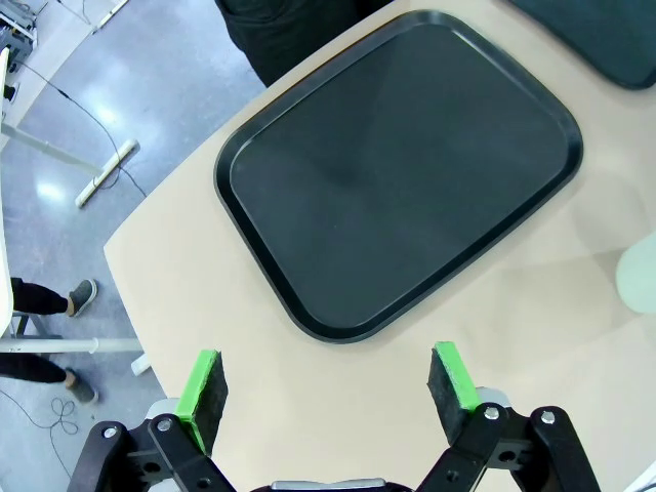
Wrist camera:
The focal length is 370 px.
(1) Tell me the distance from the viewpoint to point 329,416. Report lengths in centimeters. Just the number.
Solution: 32.9
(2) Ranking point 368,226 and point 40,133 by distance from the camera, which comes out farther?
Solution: point 40,133
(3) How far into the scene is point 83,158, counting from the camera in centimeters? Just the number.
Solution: 180.3
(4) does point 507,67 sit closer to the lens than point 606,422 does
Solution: No.
